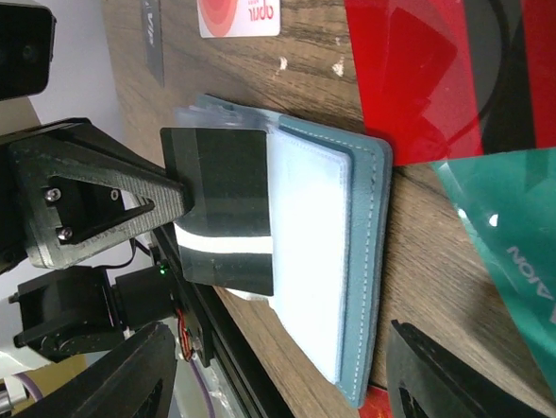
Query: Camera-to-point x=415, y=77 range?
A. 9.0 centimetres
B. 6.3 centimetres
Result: A
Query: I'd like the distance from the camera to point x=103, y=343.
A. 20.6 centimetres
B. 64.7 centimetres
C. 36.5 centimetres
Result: C
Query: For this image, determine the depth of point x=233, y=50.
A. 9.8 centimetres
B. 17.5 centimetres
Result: B
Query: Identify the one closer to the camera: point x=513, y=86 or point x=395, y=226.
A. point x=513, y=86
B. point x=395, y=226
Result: A
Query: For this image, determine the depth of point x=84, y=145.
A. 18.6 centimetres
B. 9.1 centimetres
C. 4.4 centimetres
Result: A
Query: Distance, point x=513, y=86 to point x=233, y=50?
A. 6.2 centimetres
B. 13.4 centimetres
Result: B
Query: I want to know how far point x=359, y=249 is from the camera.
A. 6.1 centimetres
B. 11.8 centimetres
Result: B
